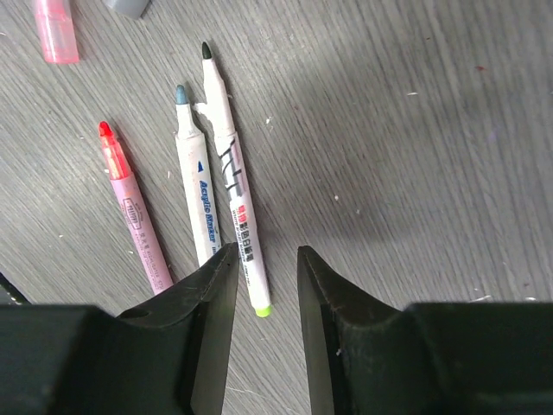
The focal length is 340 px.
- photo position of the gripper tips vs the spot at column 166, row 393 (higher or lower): higher
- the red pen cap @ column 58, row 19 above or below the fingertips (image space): above
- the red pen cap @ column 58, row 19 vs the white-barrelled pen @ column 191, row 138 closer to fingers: white-barrelled pen
